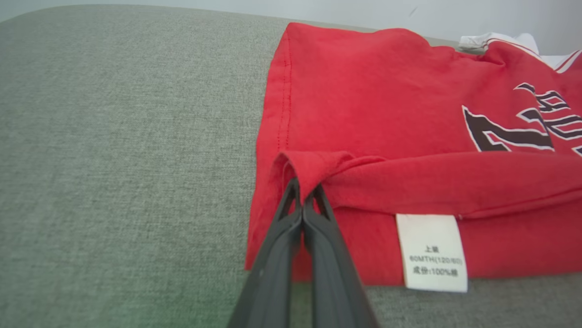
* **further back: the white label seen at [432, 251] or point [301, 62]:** point [301, 62]
